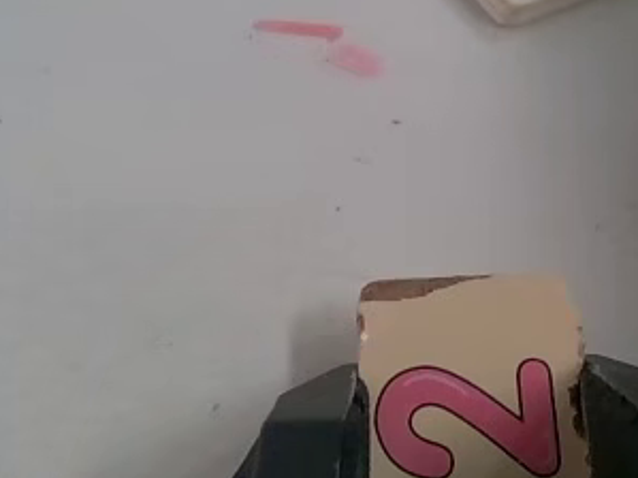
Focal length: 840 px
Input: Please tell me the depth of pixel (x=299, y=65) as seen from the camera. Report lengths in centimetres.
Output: 14.0
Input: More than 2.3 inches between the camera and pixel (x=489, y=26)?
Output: yep
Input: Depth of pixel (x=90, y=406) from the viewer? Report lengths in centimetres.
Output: 10.8
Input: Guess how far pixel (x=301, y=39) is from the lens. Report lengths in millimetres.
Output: 143
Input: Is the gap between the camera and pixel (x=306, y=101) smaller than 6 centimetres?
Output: nope
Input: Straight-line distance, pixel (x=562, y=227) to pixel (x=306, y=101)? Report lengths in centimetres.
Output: 4.5
